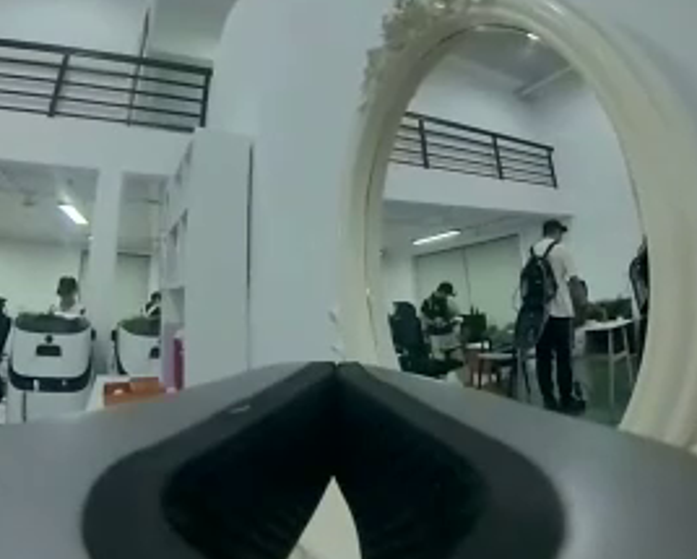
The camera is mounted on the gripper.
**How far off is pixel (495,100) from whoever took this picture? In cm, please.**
about 43 cm

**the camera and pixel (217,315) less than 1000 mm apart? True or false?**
false

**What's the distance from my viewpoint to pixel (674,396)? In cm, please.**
about 25 cm

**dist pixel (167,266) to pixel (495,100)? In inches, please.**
about 81 in

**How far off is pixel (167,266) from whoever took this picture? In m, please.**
about 2.09 m

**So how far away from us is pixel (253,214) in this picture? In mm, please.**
about 1584 mm

